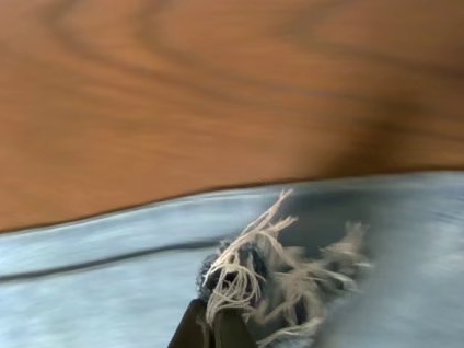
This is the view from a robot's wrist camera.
the jeans at (435, 332) alignment move from the gripper's centerline:
Right 11.5 cm, down 6.7 cm.
TCP to the jeans at (435, 332) along tool axis:
6.4 cm.
